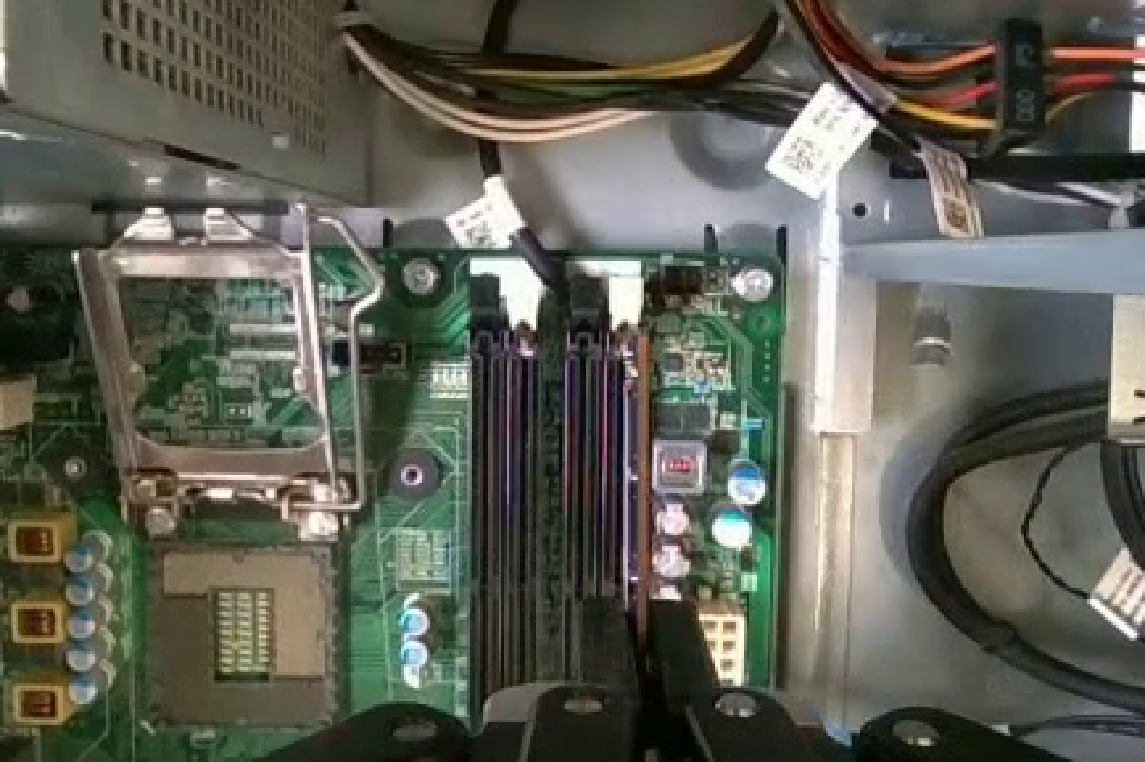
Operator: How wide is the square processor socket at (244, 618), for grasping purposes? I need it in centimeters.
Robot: The square processor socket at (244, 618): about 4.1 centimeters.
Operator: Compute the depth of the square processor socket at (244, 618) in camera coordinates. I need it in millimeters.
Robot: 232 millimeters, roughly.
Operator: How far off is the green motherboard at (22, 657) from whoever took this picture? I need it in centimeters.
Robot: That's 23.3 centimeters.
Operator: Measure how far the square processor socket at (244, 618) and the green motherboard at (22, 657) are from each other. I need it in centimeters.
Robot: It comes to 5.2 centimeters.
